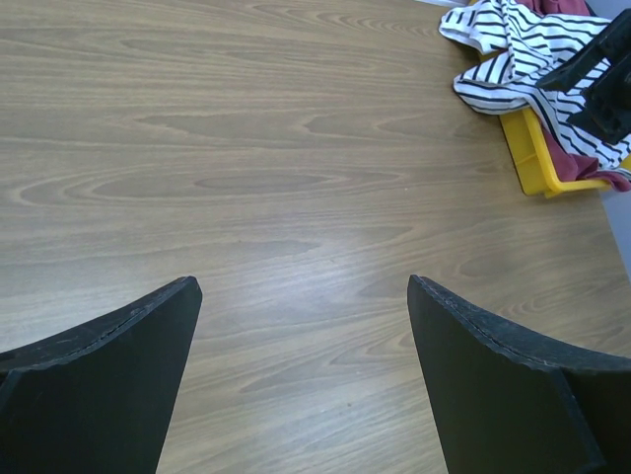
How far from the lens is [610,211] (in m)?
0.681

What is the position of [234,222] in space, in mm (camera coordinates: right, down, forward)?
(-90, -21, 411)

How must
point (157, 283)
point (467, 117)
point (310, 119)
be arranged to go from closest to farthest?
point (157, 283)
point (310, 119)
point (467, 117)

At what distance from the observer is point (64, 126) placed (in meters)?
0.370

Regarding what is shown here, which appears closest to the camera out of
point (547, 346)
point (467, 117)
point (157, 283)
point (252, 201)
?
point (547, 346)

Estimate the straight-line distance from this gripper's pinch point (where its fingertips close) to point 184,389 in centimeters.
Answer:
26.3

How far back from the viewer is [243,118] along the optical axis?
0.447m

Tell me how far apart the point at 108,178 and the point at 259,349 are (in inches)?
8.82

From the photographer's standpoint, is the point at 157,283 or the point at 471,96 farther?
the point at 471,96

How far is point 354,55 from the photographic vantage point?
0.540 meters

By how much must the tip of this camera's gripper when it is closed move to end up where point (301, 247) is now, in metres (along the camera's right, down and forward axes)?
(-0.013, -0.011, 0.284)

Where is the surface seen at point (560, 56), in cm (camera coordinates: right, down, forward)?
(37.1, -28.4, 58.5)

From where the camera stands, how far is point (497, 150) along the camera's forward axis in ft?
1.990

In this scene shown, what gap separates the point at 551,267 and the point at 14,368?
2.178 ft

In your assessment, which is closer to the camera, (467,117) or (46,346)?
(46,346)

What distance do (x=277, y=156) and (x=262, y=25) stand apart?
185mm

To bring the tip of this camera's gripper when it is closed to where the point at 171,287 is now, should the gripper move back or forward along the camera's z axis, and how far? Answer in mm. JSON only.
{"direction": "back", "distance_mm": 21}

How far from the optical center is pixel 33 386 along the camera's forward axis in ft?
0.208

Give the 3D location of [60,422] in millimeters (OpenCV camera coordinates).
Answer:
(-47, 33, 70)

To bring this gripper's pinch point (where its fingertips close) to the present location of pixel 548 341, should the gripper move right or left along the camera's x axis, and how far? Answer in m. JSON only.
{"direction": "right", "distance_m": 0.056}

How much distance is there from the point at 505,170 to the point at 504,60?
15.9 centimetres

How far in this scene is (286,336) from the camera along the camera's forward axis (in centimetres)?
40.2

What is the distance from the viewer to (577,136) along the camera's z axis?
0.583m

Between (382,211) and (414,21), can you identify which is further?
(414,21)

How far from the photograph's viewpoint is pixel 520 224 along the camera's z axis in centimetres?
58.2

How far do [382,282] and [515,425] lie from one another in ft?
1.293

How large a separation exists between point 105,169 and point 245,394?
25.8cm
